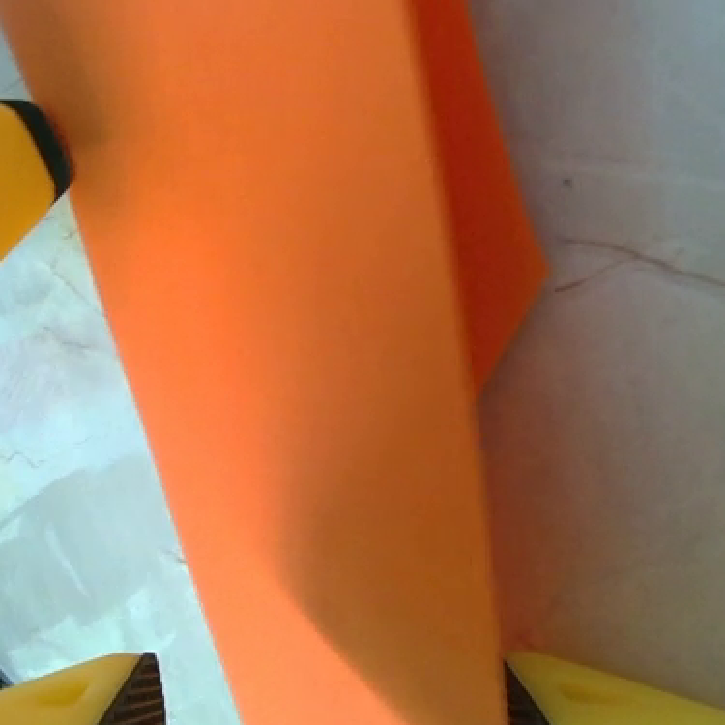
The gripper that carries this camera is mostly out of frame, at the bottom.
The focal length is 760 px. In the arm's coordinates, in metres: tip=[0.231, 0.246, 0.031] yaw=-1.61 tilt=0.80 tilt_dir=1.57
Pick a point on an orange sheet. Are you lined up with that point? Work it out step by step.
Orange sheet: at (232, 87)
Where the gripper would land if it went straight down: (410, 620)
Offset right in the image ≈ -0.032 m
Offset up in the image ≈ 0.065 m
Image right, in the arm's axes = (cos(yaw), sin(yaw)) = (cos(-1.61), sin(-1.61)) = (-0.039, -0.999)
Image up, in the arm's axes = (-sin(yaw), cos(yaw)) = (0.999, -0.039)
Move = offset right × image right + offset up × image up = -0.032 × (-0.039, -0.999) + 0.065 × (0.999, -0.039) = (0.066, 0.029) m
New position = tip + move = (0.231, 0.246) + (0.066, 0.029) = (0.297, 0.275) m
Distance to move = √(0.066² + 0.029²) = 0.072 m
Lined up (within 0.02 m)? 0.072 ≥ 0.02, so no
